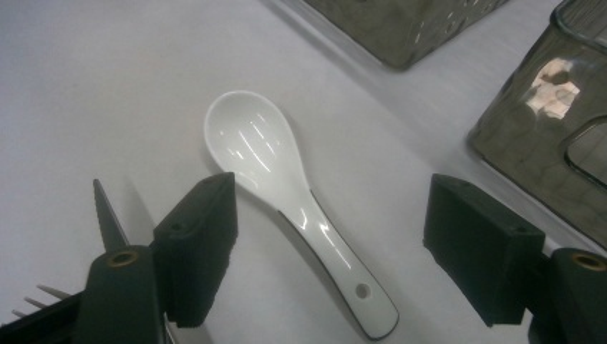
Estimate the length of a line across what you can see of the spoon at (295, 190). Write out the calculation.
Physical size ≈ 12.5 cm
Endpoints: (216, 99), (390, 299)
Size in pixels = √((390 - 216)² + (299 - 99)²) = 265 px
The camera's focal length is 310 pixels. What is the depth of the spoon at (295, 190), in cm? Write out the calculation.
Distance from the camera = focal length · physical size / size in pixels = 310 · 12.5 / 265 = 14.6 cm
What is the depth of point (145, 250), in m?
0.067
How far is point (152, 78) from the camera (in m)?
0.201
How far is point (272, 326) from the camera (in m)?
0.134
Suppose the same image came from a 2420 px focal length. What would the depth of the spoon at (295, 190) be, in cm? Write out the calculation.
Distance from the camera = focal length · physical size / size in pixels = 2420 · 12.5 / 265 = 114.2 cm
